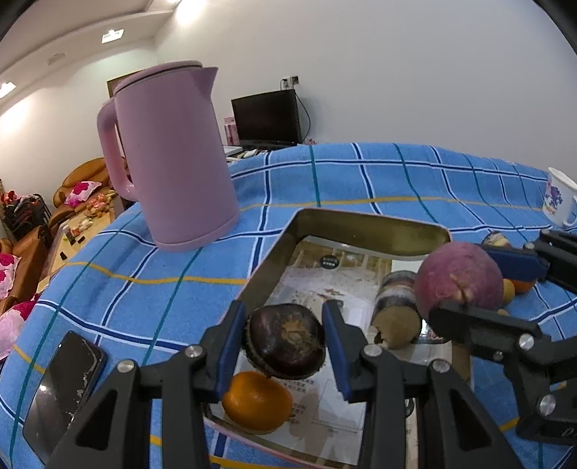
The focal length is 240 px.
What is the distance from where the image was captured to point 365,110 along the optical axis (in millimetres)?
1327

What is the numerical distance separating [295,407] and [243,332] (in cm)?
6.8

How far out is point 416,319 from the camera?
12.9cm

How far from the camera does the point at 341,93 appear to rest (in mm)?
1373

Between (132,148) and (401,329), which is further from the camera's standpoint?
(132,148)

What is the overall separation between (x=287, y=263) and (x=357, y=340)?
0.146 metres

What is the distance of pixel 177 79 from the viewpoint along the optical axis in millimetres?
186

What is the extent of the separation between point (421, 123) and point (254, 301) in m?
1.447

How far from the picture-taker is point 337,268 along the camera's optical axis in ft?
0.712

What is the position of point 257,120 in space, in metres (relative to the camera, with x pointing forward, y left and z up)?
(1.854, 0.267, 0.995)

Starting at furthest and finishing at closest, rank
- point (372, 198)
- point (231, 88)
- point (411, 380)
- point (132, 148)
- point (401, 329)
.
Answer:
point (231, 88) → point (372, 198) → point (132, 148) → point (401, 329) → point (411, 380)

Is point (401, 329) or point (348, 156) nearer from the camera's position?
point (401, 329)

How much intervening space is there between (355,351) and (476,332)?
0.051m

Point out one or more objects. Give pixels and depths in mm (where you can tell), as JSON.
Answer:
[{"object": "blue checked cloth", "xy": [424, 177], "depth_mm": 338}, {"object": "orange", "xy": [257, 402], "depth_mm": 96}, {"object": "dark phone", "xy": [61, 384]}, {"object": "white mug", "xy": [562, 202]}, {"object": "pink kettle", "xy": [175, 158], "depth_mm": 227}, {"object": "dark purple-brown fruit", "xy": [285, 344], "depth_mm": 94}]

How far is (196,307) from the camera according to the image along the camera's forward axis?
191 millimetres

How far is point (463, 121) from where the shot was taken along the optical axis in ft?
3.024

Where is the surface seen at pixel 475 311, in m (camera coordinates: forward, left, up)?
(0.068, -0.076, -0.029)

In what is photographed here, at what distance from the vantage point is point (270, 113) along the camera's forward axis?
5.655ft
